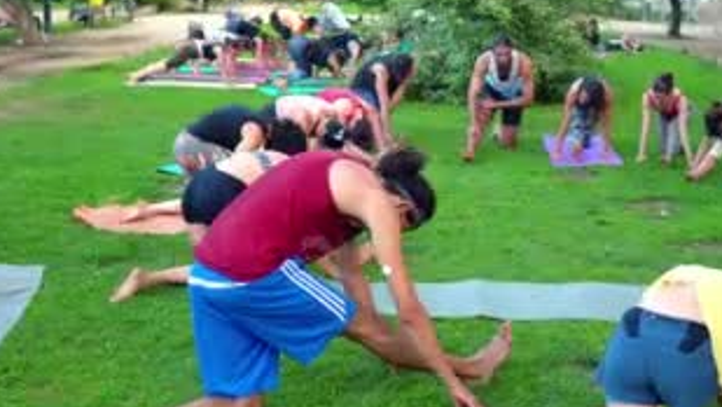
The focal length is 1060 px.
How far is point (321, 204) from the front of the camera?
3919 mm

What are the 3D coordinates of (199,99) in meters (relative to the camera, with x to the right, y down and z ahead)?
(-2.31, -1.50, 15.68)

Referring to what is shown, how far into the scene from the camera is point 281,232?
13.0 feet

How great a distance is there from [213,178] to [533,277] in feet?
7.03

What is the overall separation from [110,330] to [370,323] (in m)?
1.68

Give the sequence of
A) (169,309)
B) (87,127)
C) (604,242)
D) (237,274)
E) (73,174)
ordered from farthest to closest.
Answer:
(87,127), (73,174), (604,242), (169,309), (237,274)

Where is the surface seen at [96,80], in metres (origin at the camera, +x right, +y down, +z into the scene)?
(-4.30, -2.01, 18.03)

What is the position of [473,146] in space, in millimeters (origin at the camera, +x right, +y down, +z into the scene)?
(1164, -593, 10930)

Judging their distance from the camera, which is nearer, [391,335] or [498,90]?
[391,335]

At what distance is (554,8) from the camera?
15.4 metres

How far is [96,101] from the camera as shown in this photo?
50.6ft

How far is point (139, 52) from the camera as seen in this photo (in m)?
24.4

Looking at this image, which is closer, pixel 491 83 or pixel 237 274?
pixel 237 274

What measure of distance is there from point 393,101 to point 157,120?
408 centimetres

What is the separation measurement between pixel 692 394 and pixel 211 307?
1789mm

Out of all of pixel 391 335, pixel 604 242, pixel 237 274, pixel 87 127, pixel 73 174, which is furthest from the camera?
pixel 87 127

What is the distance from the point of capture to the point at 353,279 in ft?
15.3

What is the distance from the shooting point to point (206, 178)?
18.1 feet

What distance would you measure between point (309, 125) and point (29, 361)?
8.80ft

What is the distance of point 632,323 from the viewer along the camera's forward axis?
3678 millimetres

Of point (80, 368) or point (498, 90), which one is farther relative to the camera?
point (498, 90)

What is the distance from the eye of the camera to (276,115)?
714cm

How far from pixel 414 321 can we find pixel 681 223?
4.56 meters
